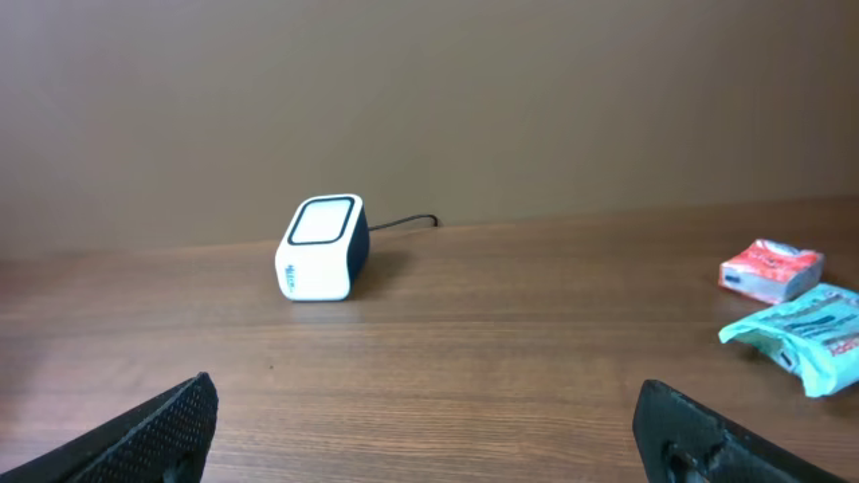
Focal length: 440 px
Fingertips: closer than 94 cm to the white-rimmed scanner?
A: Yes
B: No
A: Yes
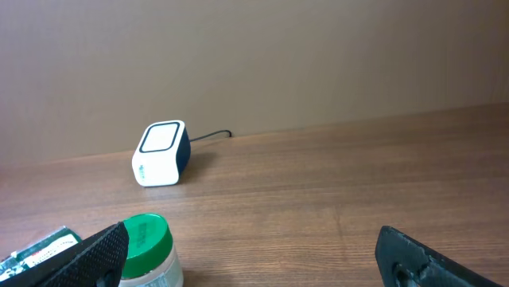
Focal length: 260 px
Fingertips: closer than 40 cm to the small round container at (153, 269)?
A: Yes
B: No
A: Yes
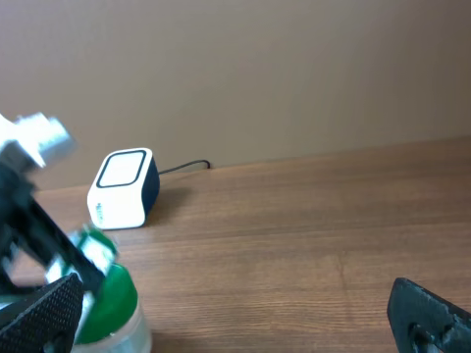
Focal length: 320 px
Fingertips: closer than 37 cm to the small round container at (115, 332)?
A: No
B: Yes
B: Yes
